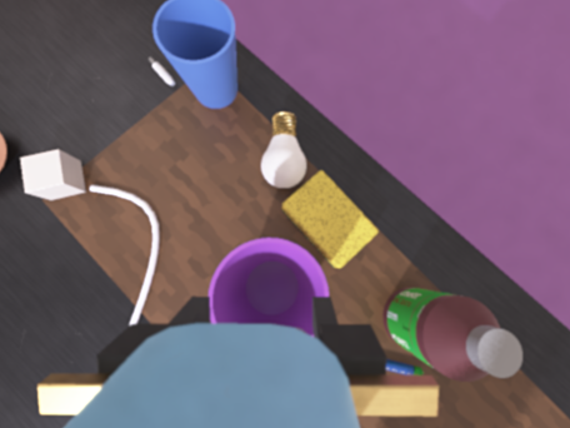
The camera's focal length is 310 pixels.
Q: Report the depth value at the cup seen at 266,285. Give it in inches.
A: about 13.3in
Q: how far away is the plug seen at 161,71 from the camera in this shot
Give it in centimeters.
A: about 37.0cm
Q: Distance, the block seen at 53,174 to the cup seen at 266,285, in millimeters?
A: about 242mm
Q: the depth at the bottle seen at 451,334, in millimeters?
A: about 227mm
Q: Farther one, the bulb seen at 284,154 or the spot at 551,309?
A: the spot at 551,309
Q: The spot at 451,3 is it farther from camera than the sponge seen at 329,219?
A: yes
